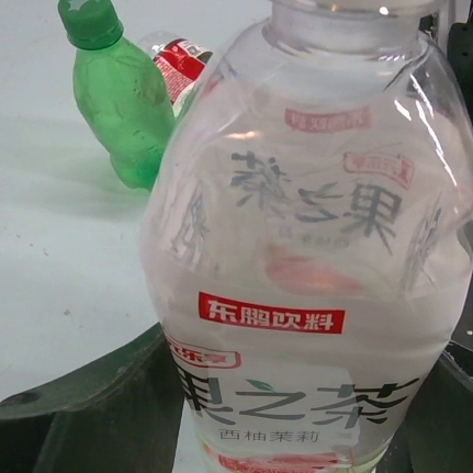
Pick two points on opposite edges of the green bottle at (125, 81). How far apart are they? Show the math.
Actual size ≈ 5.8 cm
Edges: (79, 109), (153, 65)
Size in pixels = √((153 - 79)² + (109 - 65)²) = 86 px
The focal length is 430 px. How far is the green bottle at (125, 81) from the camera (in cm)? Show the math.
Distance from the camera = focal length × actual size / size in pixels = 430 × 5.8 / 86 = 29.0 cm
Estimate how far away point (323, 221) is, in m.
0.082
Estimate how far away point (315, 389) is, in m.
0.092
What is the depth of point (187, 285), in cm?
7.7
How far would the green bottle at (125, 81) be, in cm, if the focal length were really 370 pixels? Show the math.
Distance from the camera = focal length × actual size / size in pixels = 370 × 5.8 / 86 = 25.0 cm
